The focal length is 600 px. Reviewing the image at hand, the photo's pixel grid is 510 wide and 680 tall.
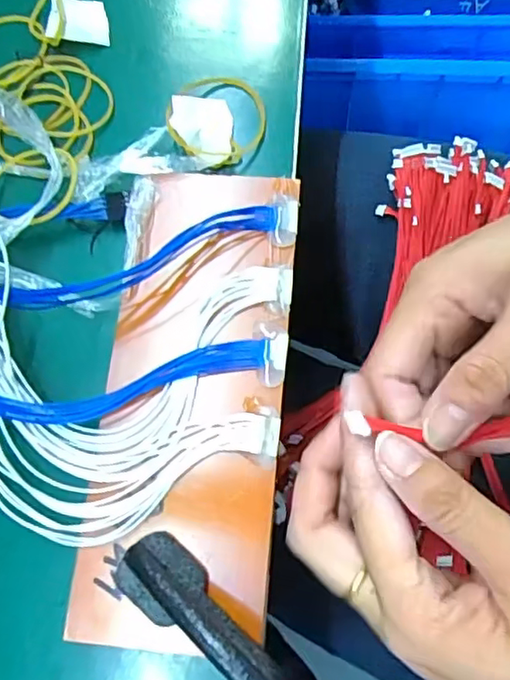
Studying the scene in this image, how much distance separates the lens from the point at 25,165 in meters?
0.289

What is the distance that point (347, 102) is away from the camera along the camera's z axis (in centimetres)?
70.1

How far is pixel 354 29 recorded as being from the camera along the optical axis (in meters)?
0.682

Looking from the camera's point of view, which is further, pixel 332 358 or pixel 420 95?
pixel 420 95

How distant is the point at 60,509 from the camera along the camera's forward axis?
0.785 ft

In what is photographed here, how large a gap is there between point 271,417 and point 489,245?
0.354ft

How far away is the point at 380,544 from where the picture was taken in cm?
21.0

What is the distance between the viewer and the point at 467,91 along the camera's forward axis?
0.671 meters

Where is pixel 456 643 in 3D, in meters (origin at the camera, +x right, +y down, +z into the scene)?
(0.064, 0.096, 0.195)

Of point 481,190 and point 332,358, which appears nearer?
point 481,190

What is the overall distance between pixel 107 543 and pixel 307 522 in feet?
0.253

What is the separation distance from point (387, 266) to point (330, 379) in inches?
4.16

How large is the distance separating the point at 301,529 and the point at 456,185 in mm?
227

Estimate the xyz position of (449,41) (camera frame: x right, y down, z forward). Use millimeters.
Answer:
(229, -352, 694)

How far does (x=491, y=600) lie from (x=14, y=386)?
19.2cm

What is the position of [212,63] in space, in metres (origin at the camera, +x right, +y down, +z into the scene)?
(-0.047, -0.309, 0.661)

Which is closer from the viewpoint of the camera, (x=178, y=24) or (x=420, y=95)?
(x=178, y=24)

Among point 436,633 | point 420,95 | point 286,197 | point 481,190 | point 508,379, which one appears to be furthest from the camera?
point 420,95

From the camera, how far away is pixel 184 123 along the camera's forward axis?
27.6 centimetres

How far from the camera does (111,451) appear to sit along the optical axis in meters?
0.242

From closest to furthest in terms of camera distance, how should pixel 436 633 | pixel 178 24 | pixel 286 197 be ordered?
pixel 436 633
pixel 286 197
pixel 178 24

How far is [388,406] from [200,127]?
0.507 feet

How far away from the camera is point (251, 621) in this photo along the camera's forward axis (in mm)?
249
